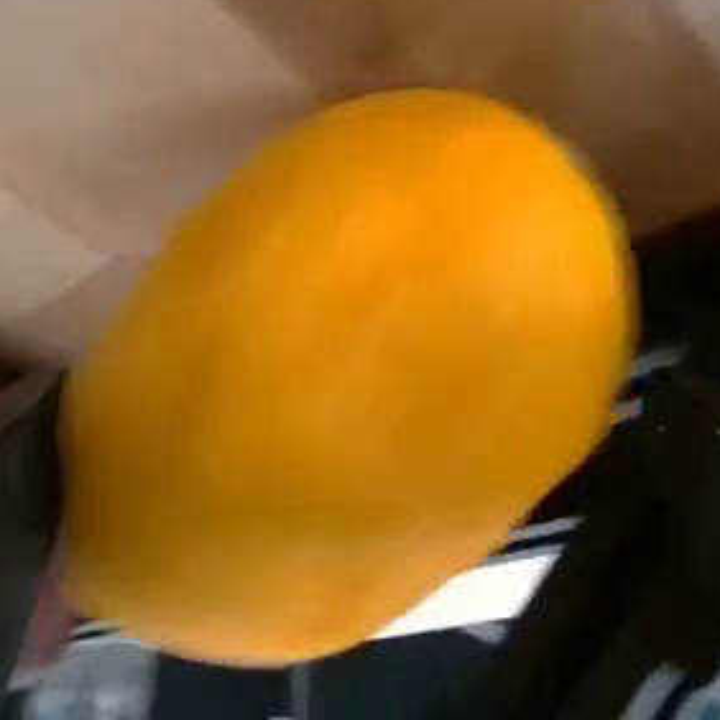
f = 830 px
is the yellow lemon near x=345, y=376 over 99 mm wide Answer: No
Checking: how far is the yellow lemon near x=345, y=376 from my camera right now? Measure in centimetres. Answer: 9.1 cm
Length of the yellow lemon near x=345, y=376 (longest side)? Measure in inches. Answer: 3.1 in
